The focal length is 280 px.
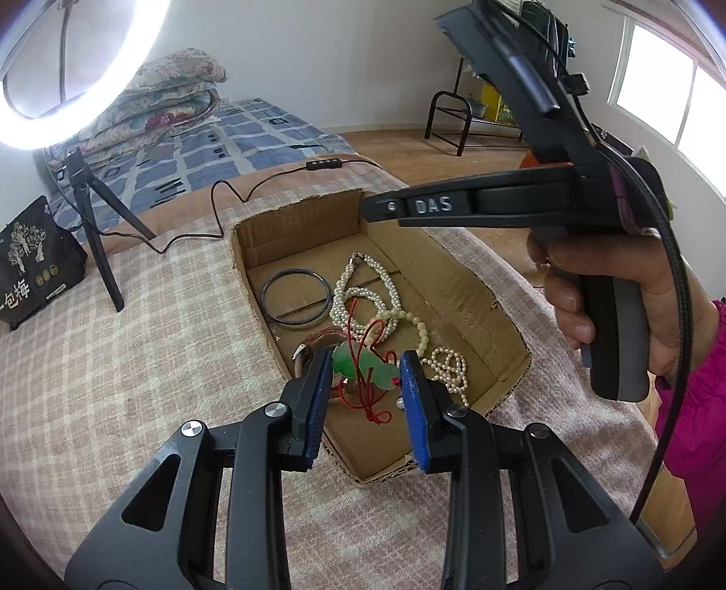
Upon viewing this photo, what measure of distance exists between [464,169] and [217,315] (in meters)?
1.510

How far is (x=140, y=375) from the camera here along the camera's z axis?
0.194 m

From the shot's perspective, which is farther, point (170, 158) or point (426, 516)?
point (170, 158)

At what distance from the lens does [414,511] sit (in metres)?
0.153

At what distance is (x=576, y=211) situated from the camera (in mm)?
71

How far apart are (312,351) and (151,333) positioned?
17.8cm

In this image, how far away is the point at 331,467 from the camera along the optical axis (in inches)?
6.85

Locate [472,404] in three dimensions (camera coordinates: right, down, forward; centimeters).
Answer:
(9.2, 10.0, 21.0)

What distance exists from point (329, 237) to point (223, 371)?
0.193 meters

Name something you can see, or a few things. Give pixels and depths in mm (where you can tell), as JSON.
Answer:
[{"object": "multi-strand pearl necklace", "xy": [363, 286]}, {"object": "pale bead bracelet", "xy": [420, 334]}, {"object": "small pearl chain", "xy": [449, 368]}, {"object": "dark bangle", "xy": [297, 297]}, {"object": "shallow cardboard box", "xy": [458, 291], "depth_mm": 252}]

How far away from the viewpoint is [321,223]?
1.032ft

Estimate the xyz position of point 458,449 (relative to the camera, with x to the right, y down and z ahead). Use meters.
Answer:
(0.027, 0.046, 0.066)

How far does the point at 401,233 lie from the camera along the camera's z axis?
0.296 metres

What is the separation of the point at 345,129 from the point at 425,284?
1.684m

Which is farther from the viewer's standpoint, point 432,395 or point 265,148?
point 265,148

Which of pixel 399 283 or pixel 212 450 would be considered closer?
pixel 212 450

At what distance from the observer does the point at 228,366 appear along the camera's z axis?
0.716 feet

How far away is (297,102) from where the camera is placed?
132.2 centimetres
